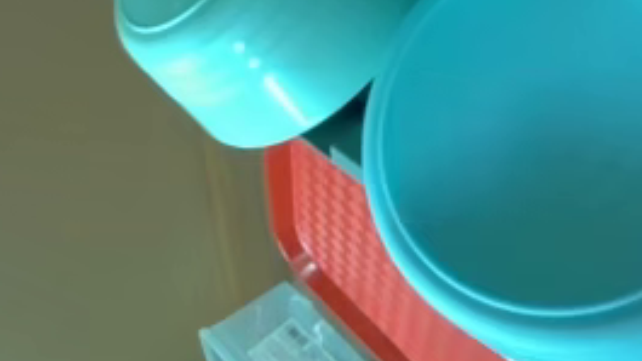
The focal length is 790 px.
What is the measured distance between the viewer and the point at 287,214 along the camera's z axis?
63.3cm

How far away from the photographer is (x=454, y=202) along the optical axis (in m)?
0.183

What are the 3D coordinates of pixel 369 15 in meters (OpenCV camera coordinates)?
(0.013, -0.046, 0.222)

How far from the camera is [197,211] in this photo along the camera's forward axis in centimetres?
75.5

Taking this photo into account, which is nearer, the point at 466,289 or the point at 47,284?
the point at 466,289

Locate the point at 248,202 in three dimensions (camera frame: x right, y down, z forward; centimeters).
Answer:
(-6.8, 2.0, 70.8)

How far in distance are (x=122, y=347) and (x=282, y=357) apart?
0.695ft

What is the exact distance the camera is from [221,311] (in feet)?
2.964

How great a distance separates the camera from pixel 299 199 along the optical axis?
61.0 cm

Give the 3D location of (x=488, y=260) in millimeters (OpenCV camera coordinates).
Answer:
(36, 18, 177)

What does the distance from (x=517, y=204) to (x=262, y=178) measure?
47.6 cm

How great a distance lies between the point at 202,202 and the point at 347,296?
18.7 cm

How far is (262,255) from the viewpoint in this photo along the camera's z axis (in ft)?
2.502

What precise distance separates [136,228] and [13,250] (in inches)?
4.76

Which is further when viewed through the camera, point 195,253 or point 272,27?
point 195,253

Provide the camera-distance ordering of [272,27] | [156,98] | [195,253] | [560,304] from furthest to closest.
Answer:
1. [195,253]
2. [156,98]
3. [272,27]
4. [560,304]

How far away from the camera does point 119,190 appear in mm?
659

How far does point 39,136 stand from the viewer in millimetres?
566

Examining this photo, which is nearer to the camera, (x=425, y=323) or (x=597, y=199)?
(x=597, y=199)

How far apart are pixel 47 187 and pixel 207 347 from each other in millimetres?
227

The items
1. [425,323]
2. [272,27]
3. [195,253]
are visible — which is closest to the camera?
[272,27]

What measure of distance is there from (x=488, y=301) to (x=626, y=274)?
0.028 m

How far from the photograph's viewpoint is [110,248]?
698mm
